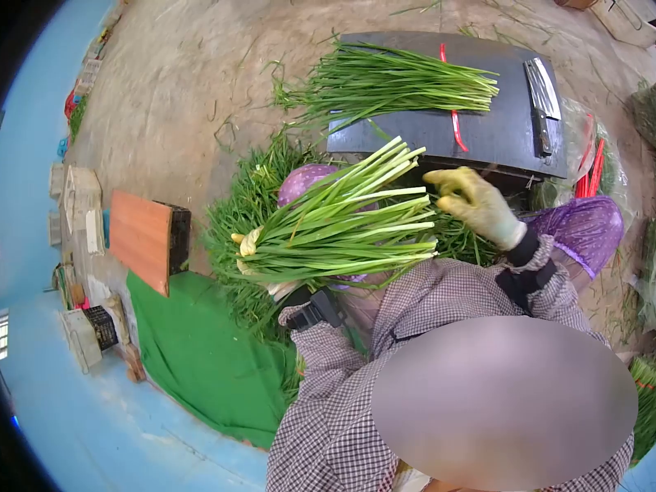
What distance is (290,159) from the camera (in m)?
0.85

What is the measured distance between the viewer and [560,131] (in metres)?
0.36

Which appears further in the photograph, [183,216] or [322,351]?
[183,216]

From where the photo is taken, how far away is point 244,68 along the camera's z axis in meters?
0.91

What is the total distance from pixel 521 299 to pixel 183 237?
122.4 cm

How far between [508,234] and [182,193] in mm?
1289

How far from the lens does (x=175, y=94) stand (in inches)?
40.28

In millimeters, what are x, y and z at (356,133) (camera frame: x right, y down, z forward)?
(60, -258, 535)

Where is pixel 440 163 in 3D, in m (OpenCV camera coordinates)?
(0.239, -0.181, 0.486)

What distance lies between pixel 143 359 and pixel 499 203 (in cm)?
215.2

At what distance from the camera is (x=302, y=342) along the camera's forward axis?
41.1 cm

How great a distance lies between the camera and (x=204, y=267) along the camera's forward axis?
3.582 feet

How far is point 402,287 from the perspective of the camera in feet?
1.41

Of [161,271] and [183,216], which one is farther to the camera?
[183,216]

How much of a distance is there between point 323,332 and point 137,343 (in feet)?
5.95

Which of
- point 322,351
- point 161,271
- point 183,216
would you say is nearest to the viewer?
point 322,351

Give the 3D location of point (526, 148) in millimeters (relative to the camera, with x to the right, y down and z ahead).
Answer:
(440, -226, 407)

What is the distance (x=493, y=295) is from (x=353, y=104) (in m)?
0.50

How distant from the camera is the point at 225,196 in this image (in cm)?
103.3

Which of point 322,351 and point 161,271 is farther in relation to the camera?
point 161,271

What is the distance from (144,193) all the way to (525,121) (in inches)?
67.10

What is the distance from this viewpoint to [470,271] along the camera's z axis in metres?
0.42

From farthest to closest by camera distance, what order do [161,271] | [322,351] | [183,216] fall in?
[183,216], [161,271], [322,351]
